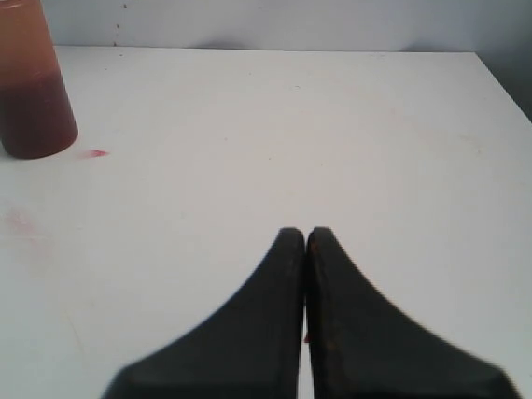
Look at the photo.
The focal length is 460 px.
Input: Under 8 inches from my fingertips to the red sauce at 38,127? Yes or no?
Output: No
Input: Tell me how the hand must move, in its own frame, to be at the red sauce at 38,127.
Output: Left: 9.7 inches, down: 2.2 inches, forward: 12.9 inches
